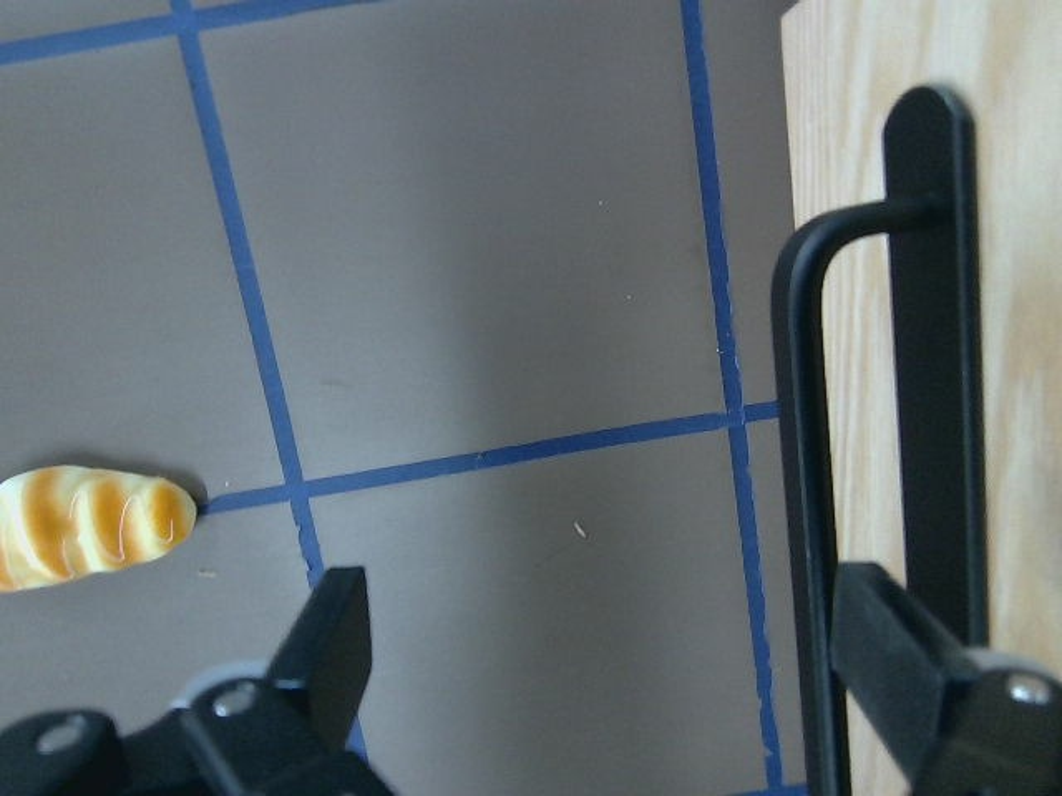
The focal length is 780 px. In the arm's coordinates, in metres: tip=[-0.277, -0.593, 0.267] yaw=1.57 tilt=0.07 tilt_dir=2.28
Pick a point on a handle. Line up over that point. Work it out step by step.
Handle: at (926, 214)
Where the gripper would land: (551, 390)
Gap right in the picture: about 0.087 m
Gap up in the picture: about 0.076 m
Picture right, in the arm's axes = (cos(yaw), sin(yaw)) = (cos(1.57), sin(1.57)) = (0.001, 1.000)
Picture up, in the arm's axes = (-sin(yaw), cos(yaw)) = (-1.000, 0.001)
Move = gap right * picture right + gap up * picture up = 0.087 * (0.001, 1.000) + 0.076 * (-1.000, 0.001) = (-0.076, 0.087) m
Target = tip + move = (-0.277, -0.593) + (-0.076, 0.087) = (-0.353, -0.506) m
Length of the move = sqrt((-0.076)^2 + 0.087^2) = 0.116 m
Lined up already (within 0.02 m)? 0.116 >= 0.02, so no
